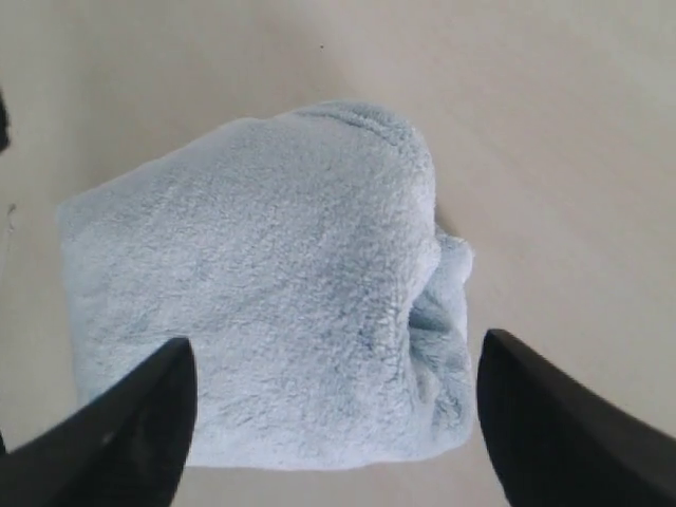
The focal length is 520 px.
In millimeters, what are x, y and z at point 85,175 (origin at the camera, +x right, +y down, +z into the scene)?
(-178, -38, 371)

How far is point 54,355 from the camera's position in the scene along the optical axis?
0.345 meters

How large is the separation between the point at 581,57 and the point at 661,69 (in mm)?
33

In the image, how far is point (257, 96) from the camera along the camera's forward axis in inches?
12.63

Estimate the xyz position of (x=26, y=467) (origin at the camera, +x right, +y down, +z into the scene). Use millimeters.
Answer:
(-41, 32, 69)

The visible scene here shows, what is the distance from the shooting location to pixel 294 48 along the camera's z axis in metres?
0.317

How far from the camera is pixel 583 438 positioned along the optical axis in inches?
2.96

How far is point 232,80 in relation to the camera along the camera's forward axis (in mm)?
332

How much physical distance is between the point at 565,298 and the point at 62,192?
33.7 cm

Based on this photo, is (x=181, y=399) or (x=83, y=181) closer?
(x=181, y=399)

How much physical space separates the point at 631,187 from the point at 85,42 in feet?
1.270

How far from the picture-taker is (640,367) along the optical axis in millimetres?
208

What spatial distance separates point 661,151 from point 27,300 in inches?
15.38

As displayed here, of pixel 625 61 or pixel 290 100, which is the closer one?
pixel 625 61

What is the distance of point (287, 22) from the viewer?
324 millimetres

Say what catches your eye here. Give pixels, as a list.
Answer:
- towel (265, 286)

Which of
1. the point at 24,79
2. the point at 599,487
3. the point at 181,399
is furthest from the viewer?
the point at 24,79

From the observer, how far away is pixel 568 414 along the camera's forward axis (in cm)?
8.1
